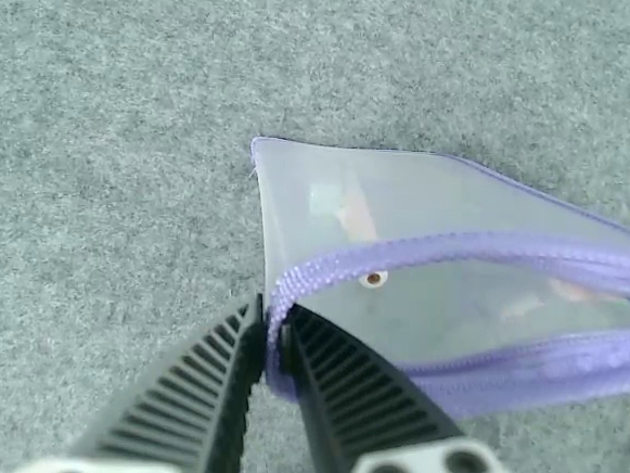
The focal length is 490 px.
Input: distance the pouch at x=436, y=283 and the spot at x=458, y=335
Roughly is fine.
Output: approx. 32 mm
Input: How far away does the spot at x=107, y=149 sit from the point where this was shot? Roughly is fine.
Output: approx. 263 mm
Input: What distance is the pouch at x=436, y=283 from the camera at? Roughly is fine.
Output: approx. 290 mm
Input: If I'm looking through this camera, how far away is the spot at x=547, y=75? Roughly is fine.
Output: approx. 301 mm
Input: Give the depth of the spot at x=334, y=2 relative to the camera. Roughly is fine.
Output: approx. 284 mm
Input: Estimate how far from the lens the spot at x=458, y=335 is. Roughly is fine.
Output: approx. 290 mm
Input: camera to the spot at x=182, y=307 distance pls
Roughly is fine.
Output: approx. 270 mm
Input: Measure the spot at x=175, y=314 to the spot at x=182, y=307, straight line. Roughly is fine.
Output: approx. 5 mm
